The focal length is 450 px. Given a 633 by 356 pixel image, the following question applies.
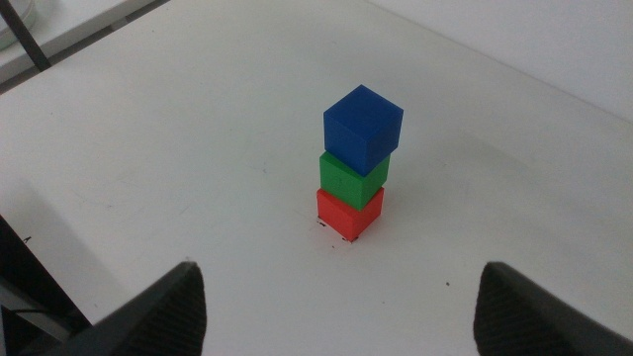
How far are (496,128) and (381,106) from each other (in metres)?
0.252

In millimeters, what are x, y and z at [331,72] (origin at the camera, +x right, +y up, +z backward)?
(21, 146, -625)

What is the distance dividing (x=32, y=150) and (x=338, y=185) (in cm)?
40.9

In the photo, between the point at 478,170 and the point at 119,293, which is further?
the point at 478,170

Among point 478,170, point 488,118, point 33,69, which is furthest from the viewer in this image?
point 33,69

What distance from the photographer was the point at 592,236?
1.554 ft

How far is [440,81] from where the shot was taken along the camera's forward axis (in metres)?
0.613

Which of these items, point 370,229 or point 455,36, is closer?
point 370,229

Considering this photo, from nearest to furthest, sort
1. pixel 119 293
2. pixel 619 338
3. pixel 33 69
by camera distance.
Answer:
pixel 619 338
pixel 119 293
pixel 33 69

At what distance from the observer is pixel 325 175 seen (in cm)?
42.7

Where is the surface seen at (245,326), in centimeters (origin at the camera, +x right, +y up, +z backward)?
(-6.8, -14.3, -42.9)

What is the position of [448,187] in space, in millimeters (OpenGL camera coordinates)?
(151, -12, -513)

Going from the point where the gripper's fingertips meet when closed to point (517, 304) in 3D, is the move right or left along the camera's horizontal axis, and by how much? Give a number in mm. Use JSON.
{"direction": "right", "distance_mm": 37}

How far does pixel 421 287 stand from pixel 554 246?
0.149 metres

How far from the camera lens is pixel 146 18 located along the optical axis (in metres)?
0.710

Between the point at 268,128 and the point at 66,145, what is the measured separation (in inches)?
10.08

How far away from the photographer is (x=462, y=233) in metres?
0.478

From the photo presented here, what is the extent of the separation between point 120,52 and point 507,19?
21.44 inches

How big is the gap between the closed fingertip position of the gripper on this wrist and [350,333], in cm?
32.6

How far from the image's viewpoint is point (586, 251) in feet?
1.522

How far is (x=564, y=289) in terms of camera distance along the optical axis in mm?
441

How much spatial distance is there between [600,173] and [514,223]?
133 millimetres

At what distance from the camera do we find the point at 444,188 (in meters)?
0.512

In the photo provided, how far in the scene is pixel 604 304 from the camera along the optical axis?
432 mm

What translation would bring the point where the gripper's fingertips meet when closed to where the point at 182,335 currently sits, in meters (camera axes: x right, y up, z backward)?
(-0.037, -0.004, 0.018)

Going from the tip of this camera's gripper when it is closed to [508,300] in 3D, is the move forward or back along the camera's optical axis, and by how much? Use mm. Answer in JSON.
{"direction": "back", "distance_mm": 18}

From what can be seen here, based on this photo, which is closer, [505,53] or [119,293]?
[119,293]
